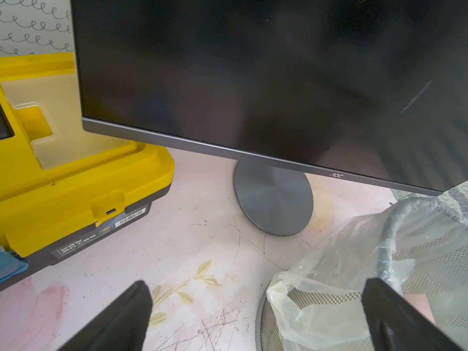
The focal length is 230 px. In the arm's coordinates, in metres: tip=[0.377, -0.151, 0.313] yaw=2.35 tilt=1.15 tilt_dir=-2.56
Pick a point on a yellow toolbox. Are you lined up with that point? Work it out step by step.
Yellow toolbox: pixel (44, 184)
Spot straight below the gripper: (173, 329)
Error right in the picture ~ -0.137 m
Error up in the picture ~ 0.080 m
Picture right, in the arm's axes = (cos(yaw), sin(yaw)) = (cos(2.35), sin(2.35)) = (-0.703, 0.711)
Picture up, in the arm's axes = (-sin(yaw), cos(yaw)) = (-0.711, -0.703)
Move = error right * picture right + error up * picture up = -0.137 * (-0.703, 0.711) + 0.080 * (-0.711, -0.703) = (0.039, -0.154) m
New position = tip + move = (0.377, -0.151) + (0.039, -0.154) = (0.416, -0.305) m
Distance to move = sqrt(0.039**2 + (-0.154)**2) = 0.159 m
Lined up (within 0.02 m)? 0.159 >= 0.02, so no
